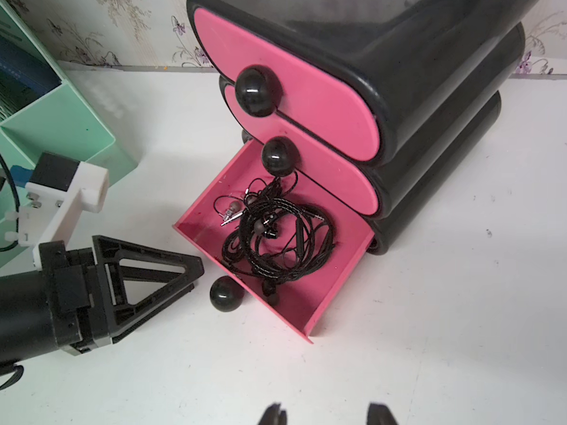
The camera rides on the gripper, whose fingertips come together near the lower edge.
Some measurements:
Input: Where does the round black knob at (258, 89) lie vertically with respect to the gripper's line of approach, according to the wrist camera?
A) 3.0 in up
B) 3.0 in down
Output: A)
Input: How far is it, along the gripper's heading, from the fingertips to the round black knob at (258, 89)?
A) 3.2 in
B) 1.6 in
C) 6.2 in
Output: C)
Input: lateral offset of the round black knob at (258, 89) from the gripper fingers?
A) 1.6 in right
B) 1.6 in left
Output: B)
